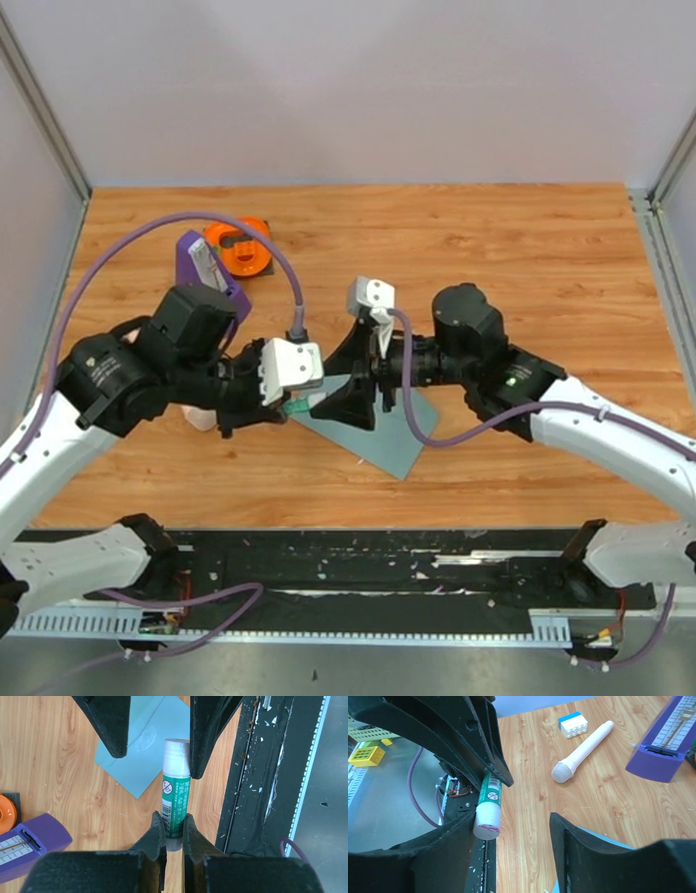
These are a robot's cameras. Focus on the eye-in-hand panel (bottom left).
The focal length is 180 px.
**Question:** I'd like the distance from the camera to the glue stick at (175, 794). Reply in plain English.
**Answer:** About 11.7 cm.

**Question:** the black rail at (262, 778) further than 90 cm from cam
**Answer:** nope

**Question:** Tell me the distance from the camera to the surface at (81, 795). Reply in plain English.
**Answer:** The depth is 40.6 cm.

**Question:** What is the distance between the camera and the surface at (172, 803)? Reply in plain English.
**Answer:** The camera is 11.9 cm from the surface at (172, 803).

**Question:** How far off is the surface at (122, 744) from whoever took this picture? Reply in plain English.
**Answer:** Roughly 13.8 cm.

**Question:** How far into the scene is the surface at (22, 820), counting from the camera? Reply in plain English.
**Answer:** The camera is 42.5 cm from the surface at (22, 820).

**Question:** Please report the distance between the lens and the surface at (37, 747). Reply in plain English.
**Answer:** Close to 40.6 cm.

